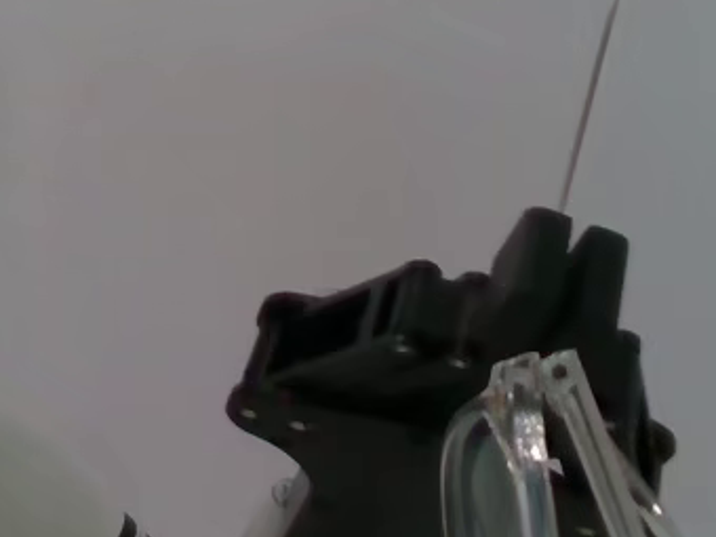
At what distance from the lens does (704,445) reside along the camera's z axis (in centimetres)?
69.9

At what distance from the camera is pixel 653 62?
716 millimetres

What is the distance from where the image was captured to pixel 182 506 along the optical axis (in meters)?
0.688

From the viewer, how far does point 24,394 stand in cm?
69.1

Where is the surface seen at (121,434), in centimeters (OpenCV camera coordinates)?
(-12.8, 9.0, 69.1)

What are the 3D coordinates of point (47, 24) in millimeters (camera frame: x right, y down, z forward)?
(-176, -138, 704)

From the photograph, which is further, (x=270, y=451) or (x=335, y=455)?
(x=270, y=451)

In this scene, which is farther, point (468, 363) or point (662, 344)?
point (662, 344)

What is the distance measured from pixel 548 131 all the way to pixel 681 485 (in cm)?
19.9

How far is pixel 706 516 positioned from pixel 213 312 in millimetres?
279

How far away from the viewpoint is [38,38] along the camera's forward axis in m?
0.704

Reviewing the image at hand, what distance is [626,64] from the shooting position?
715 mm

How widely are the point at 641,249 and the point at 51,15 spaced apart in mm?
351

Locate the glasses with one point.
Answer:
[573, 521]

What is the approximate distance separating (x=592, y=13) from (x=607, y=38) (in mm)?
16

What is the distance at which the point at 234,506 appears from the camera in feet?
2.259

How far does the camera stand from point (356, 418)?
1.232ft
